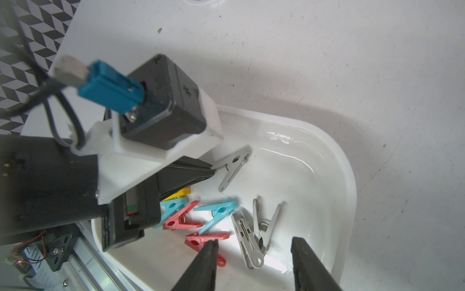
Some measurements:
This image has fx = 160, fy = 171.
Input: The light blue clothespin at (221, 210): left or right of the hand?
Output: left
Input: The red clothespin at (196, 240): left or right of the hand?
Output: left
Input: In gripper-forward terms, how far away is the light blue clothespin at (221, 210) from the tips, in metres?
Output: 0.081
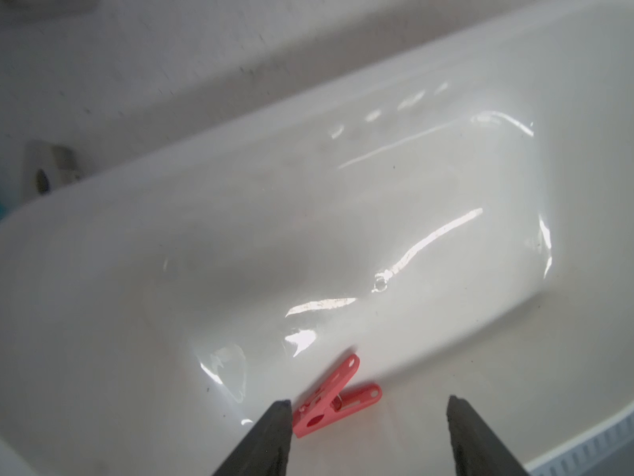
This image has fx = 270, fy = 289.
Input: The red clothespin: left or right of the hand?
Output: left
Input: In gripper-forward terms, how far away is the red clothespin from the tips, in metres?
Output: 0.046
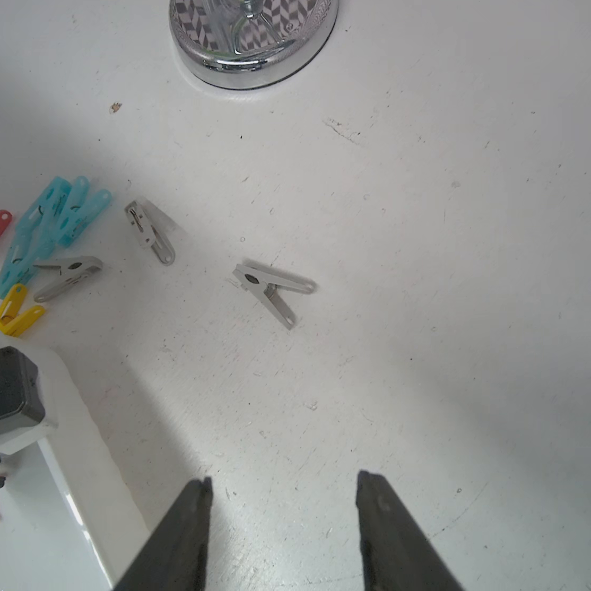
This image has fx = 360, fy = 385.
Input: In gripper-forward terms, how far away is the grey clothespin at (261, 282) from the tips, in metres?
Output: 0.163
